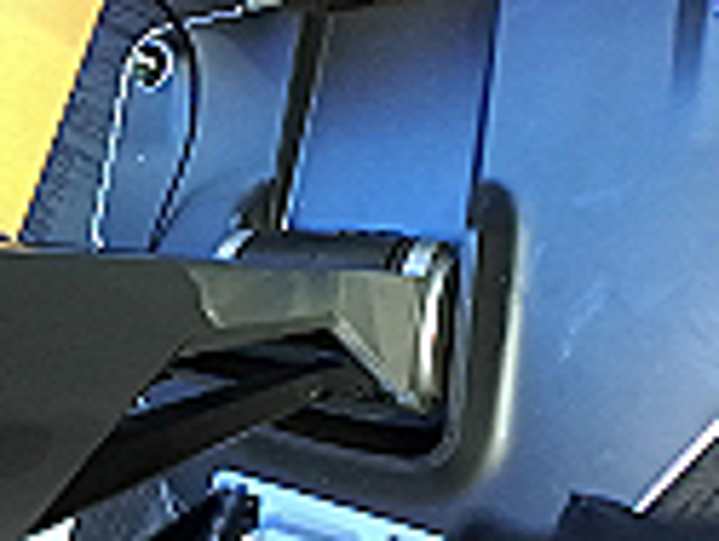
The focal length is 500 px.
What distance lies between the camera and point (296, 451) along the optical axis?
43.4 cm

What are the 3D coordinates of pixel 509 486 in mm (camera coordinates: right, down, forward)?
(110, 160, 378)

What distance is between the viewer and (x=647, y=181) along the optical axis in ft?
1.24

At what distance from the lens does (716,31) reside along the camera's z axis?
0.38 meters

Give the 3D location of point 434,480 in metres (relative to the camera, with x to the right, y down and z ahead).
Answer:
(0.058, 0.163, 0.394)

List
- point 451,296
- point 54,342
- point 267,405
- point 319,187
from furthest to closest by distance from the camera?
1. point 319,187
2. point 451,296
3. point 267,405
4. point 54,342

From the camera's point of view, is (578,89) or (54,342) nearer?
(54,342)

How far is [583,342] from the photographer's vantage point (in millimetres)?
376

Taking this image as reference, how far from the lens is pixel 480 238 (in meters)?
0.40

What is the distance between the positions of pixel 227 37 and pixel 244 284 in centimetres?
45.0

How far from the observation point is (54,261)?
11.0 centimetres

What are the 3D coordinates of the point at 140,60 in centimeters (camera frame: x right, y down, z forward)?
(-24.7, -23.7, 54.9)

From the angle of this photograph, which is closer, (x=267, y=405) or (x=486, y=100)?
(x=267, y=405)

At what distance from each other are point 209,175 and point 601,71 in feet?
1.19

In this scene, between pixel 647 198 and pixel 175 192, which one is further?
pixel 175 192

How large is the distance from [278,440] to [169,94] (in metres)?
0.39

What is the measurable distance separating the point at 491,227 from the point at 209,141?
12.03 inches

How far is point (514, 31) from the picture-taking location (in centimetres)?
42.6

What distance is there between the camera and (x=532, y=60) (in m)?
0.42

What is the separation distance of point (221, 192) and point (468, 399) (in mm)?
311

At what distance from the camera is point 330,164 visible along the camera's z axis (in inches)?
19.69

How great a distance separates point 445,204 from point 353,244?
0.413ft

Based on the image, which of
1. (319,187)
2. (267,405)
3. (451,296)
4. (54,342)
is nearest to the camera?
(54,342)
